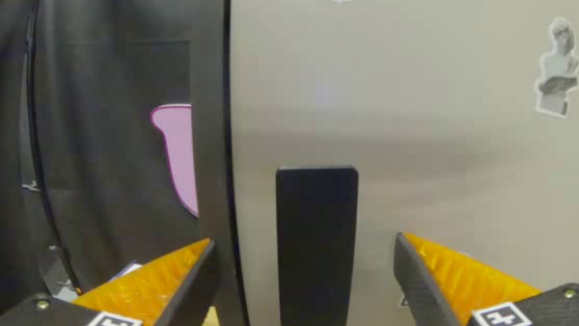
[request] Distance from the surface at 117,120 to the surface at 174,33, in m?
[reply] Straight-line distance, the surface at 174,33 to the surface at 117,120: 0.099 m.
[request] how much behind the surface at 173,8 is the surface at 75,276
Use m.
[reply] Along the optical axis, the surface at 75,276 lies beyond the surface at 173,8 by 0.086 m.
[request] Does the camera see the surface at 99,229 at a greater distance than the surface at 174,33? True or false?
[reply] True
